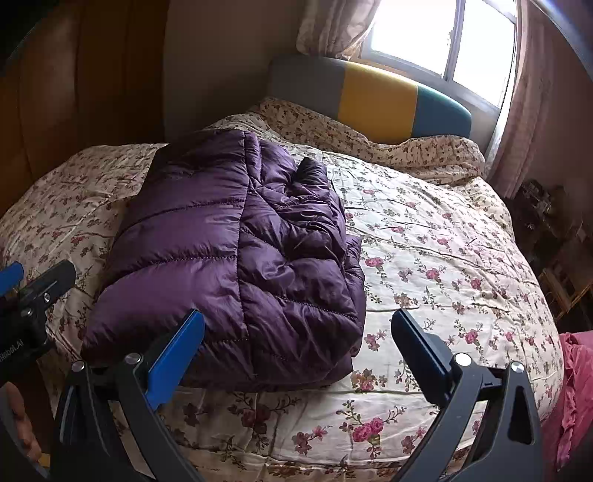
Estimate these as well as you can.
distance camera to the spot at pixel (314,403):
159 mm
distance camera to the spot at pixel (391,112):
884 mm
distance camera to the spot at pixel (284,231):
185 mm
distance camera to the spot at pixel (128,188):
346 mm
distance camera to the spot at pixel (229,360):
116 mm
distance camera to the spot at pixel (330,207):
222 mm
